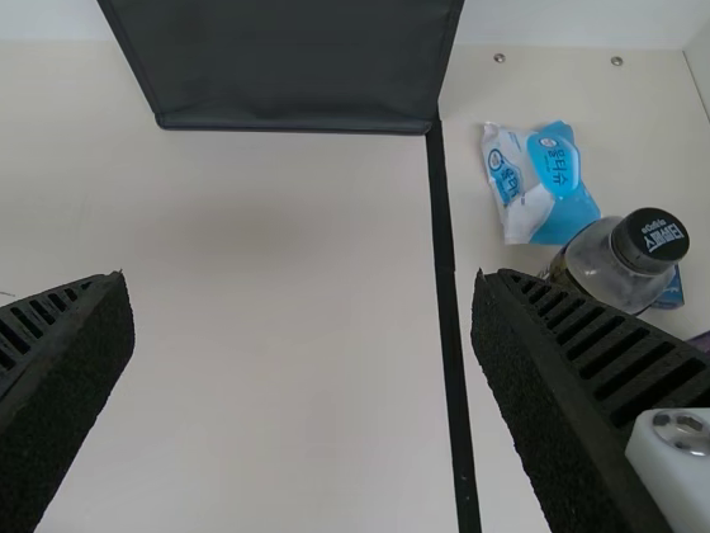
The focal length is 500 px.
Please tell me the depth of the spot at pixel x=599, y=53 as seen from the camera. Roughly is fine.
=> 60 centimeters
Camera-to-spot at pixel x=522, y=236 range? Roughly is fine.
=> 46 centimeters
How far is the spot at pixel x=599, y=53 from the spot at pixel x=654, y=377? Roughly is fine.
=> 64 centimeters
For the spot at pixel x=654, y=377 and the spot at pixel x=378, y=103, whose distance to the camera is larger?
=> The spot at pixel x=378, y=103
